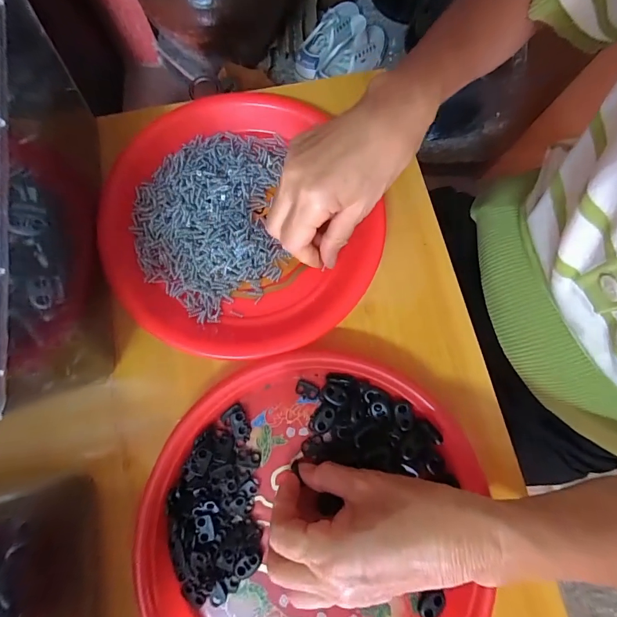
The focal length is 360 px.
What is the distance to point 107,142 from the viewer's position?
326 mm

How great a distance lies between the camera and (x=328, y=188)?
220 millimetres

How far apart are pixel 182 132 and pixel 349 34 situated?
0.709 m

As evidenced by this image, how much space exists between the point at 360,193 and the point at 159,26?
696 mm

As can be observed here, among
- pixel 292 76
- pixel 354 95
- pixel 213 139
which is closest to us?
pixel 213 139

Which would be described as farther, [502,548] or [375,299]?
[375,299]

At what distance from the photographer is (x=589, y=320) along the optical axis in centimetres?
27.1

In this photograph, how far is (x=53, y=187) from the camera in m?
0.292

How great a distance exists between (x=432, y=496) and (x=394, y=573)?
4.3 cm

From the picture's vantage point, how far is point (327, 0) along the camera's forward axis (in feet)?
2.721

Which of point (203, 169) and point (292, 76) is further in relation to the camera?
point (292, 76)

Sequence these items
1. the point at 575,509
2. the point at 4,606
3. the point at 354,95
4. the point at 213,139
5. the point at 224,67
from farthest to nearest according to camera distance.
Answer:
1. the point at 224,67
2. the point at 354,95
3. the point at 213,139
4. the point at 575,509
5. the point at 4,606

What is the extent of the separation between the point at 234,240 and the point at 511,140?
0.746 m

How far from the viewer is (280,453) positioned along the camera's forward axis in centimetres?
29.0

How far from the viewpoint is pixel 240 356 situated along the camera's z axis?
279 millimetres

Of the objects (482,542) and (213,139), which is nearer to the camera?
(482,542)

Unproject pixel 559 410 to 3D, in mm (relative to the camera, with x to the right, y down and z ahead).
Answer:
(231, 91, 344)

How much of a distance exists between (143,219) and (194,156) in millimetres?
72

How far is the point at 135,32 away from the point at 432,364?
3.376ft

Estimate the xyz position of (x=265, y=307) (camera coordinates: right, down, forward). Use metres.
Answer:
(-0.037, -0.003, 0.306)

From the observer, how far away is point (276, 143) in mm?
327

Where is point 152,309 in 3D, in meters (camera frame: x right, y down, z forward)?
(-0.123, -0.002, 0.284)

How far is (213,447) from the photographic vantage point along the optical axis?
28.5cm
